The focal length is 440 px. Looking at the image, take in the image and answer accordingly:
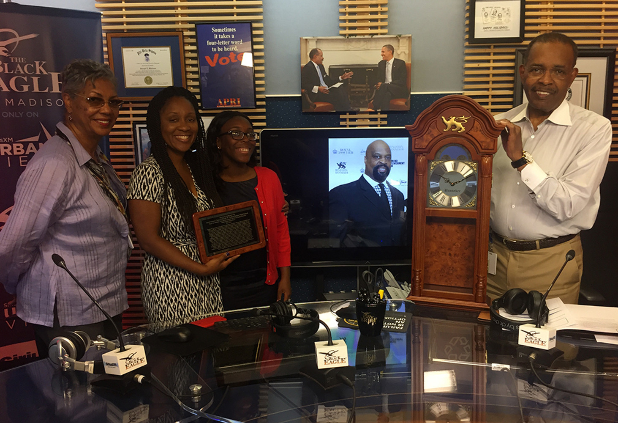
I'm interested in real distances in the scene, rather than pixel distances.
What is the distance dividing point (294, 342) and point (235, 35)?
273 centimetres

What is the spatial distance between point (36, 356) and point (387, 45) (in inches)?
140

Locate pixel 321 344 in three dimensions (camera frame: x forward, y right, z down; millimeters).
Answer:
(1612, 45, 488)

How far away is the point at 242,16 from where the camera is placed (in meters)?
3.62

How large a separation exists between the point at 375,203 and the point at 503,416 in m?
2.36

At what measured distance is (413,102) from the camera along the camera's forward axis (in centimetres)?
372

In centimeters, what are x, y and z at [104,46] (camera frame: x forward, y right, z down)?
(366, -171, -138)

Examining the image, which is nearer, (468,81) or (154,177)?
(154,177)

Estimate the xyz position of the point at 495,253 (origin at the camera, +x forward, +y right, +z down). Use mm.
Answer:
(2559, 1089, 243)

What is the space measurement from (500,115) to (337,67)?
4.58 ft

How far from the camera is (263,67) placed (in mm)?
3689

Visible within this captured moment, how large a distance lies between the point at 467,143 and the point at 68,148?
1908 mm

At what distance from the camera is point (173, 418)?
52.6 inches

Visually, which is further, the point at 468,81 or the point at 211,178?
the point at 468,81

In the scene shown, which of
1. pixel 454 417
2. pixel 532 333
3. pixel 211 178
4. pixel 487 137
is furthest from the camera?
pixel 211 178

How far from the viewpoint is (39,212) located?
193cm

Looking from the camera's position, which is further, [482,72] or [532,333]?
[482,72]

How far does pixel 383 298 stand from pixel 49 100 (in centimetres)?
269

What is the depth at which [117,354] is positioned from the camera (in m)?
1.52

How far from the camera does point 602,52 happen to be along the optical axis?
356 centimetres

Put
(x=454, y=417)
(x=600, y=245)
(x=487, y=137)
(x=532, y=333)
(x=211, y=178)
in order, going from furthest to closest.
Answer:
(x=600, y=245), (x=211, y=178), (x=487, y=137), (x=532, y=333), (x=454, y=417)

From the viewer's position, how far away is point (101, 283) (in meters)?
2.17

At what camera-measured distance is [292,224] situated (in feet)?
12.0
